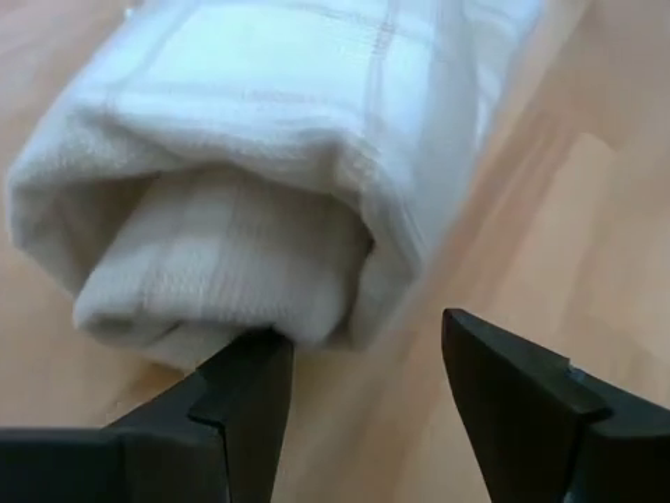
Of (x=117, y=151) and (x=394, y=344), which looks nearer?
(x=117, y=151)

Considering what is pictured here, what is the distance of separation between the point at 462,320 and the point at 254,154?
0.179 feet

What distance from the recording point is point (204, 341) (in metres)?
0.094

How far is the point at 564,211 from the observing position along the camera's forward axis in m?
0.194

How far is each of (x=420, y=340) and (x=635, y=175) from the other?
156mm

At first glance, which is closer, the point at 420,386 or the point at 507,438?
the point at 507,438

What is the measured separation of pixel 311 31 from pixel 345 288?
0.053 meters

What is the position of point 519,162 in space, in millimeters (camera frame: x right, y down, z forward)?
(82, -40, 204)

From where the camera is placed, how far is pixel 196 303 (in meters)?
0.080

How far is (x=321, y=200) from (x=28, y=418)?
88 mm

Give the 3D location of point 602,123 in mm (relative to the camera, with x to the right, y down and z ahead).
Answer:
(140, -67, 239)

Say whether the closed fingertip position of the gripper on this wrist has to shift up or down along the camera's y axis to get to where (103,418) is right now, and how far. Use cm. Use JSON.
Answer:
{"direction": "down", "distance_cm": 2.1}

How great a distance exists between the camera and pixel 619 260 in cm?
18.6

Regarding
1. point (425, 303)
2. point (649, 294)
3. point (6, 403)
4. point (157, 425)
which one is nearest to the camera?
point (157, 425)

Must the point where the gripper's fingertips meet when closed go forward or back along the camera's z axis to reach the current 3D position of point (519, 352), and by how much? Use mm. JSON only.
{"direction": "back", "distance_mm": 30}

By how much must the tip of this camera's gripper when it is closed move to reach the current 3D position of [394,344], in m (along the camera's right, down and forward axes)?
(0.011, 0.008, 0.030)

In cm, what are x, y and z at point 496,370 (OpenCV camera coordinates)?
(2.8, 2.1, 7.9)

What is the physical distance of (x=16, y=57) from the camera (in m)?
0.163

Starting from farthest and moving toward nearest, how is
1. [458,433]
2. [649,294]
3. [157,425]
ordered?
[649,294]
[458,433]
[157,425]

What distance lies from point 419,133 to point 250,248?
3.9 centimetres

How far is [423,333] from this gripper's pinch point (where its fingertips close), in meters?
0.041

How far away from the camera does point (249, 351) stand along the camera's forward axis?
0.262 feet

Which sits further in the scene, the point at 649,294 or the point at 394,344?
the point at 649,294

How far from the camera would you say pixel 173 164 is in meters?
0.083

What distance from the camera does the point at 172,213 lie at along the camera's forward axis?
0.088 metres

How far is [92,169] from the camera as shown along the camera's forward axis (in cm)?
8.1

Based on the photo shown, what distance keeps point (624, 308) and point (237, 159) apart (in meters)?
0.162
